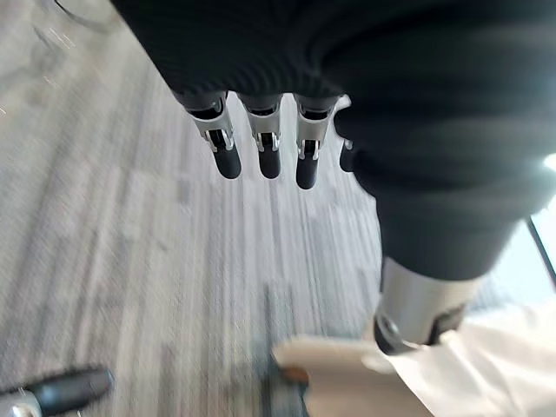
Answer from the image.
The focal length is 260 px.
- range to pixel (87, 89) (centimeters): 72.7
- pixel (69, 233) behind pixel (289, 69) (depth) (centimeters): 48.5
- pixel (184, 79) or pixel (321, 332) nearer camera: pixel (184, 79)
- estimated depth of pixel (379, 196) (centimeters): 6.8
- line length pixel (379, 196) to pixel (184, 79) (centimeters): 6.8
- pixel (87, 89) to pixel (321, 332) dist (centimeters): 90.9
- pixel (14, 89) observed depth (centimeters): 63.7
